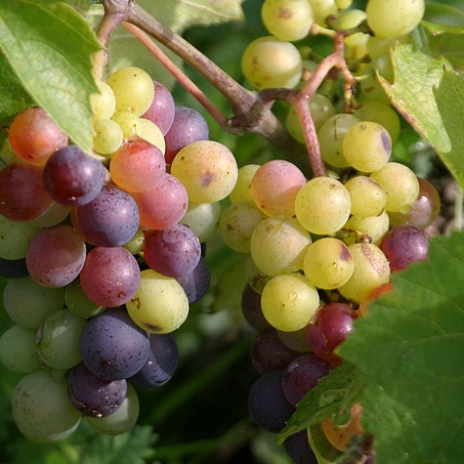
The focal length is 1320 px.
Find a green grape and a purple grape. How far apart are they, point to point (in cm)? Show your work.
Green grape: at (44, 408), depth ≈ 31.4 cm
Purple grape: at (114, 345), depth ≈ 29.8 cm
Offset across the image ≈ 2.4 cm
Depth offset = 31.4 - 29.8 = 1.6 cm
Straight-line distance = √(offset across the image² + depth offset²) = √(2.4² + 1.6²) = 2.9 cm
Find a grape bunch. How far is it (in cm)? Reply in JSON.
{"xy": [101, 251], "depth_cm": 29.6}
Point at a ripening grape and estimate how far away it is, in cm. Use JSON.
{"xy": [205, 170], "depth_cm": 29.9}
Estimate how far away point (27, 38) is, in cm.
28.8
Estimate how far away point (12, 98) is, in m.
0.30
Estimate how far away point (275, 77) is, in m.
0.34
